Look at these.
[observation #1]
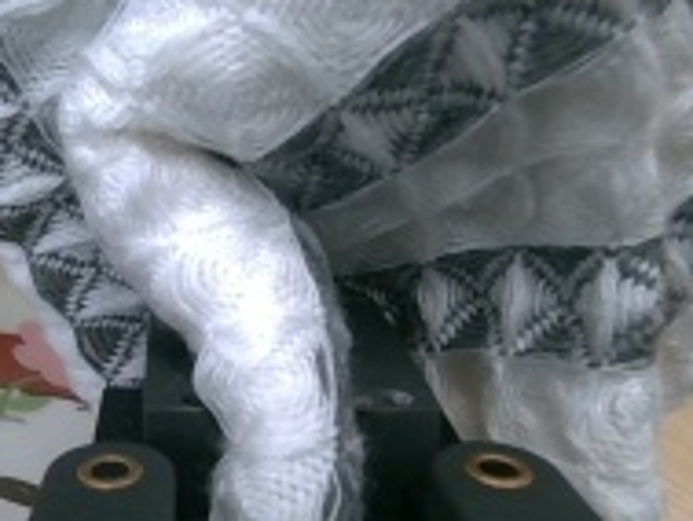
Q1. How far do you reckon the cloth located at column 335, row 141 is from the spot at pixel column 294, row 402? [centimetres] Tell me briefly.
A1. Best guess: 2.5 centimeters.

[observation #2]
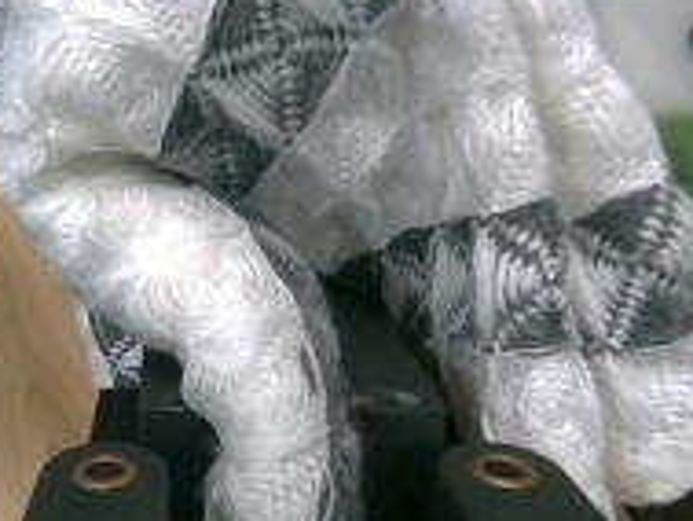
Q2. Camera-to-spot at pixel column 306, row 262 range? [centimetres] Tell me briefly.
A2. Roughly 8.9 centimeters.

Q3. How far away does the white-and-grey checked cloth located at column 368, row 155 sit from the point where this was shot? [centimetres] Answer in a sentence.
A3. Its depth is about 8.2 centimeters.

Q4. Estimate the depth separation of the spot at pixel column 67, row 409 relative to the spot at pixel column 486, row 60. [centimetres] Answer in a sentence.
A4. That's about 23.3 centimeters.

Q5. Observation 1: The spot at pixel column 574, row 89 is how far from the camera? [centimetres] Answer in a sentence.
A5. The camera is 7.6 centimeters from the spot at pixel column 574, row 89.

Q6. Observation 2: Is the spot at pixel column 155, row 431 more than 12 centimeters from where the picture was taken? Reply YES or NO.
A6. NO.

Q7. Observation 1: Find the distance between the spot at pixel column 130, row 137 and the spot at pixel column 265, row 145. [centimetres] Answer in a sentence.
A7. It's about 1.2 centimeters.

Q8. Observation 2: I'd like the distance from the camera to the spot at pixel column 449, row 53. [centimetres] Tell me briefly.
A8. 7.8 centimeters, roughly.

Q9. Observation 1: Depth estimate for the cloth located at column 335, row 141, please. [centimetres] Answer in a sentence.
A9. I'd say 7.7 centimeters.

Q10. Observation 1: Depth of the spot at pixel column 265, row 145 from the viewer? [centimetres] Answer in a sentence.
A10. The spot at pixel column 265, row 145 sits about 7.4 centimeters away.

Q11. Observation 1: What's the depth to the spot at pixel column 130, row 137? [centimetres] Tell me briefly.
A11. Around 7.2 centimeters.

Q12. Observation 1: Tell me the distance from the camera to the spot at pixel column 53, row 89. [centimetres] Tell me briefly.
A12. Approximately 7.5 centimeters.

